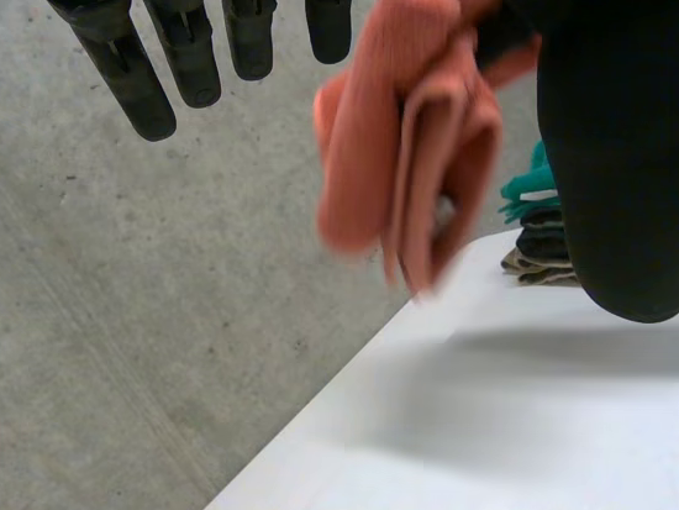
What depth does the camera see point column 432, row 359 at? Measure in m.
0.618

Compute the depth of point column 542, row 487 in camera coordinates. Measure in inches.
14.0

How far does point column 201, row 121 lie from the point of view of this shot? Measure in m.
0.688

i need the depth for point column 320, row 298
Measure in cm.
75.9

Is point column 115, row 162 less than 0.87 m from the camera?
yep

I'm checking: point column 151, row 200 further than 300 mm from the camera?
yep

